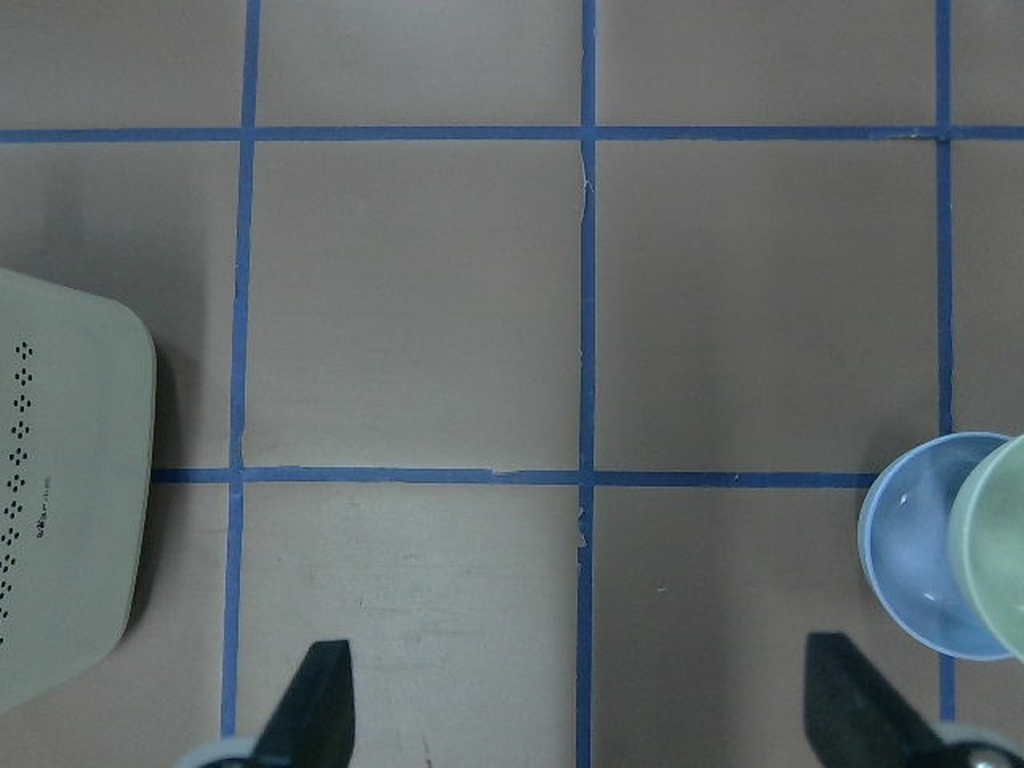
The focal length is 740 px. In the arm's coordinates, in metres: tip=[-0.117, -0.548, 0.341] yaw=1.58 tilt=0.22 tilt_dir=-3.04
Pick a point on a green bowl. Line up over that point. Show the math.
Green bowl: at (986, 520)
Going straight down, the gripper lands at: (550, 522)
Error right in the image ≈ 0.264 m
Error up in the image ≈ 0.000 m
Image right, in the arm's axes = (cos(yaw), sin(yaw)) = (cos(1.58), sin(1.58)) = (-0.009, 1.000)
Image up, in the arm's axes = (-sin(yaw), cos(yaw)) = (-1.000, -0.009)
Move = error right × image right + error up × image up = 0.264 × (-0.009, 1.000) + 0.000 × (-1.000, -0.009) = (-0.002, 0.264) m
Goal = tip + move = (-0.117, -0.548) + (-0.002, 0.264) = (-0.119, -0.284) m
Distance to move = √((-0.002)² + 0.264²) = 0.264 m
Lined up before the move (within 0.02 m)? 0.264 ≥ 0.02, so no
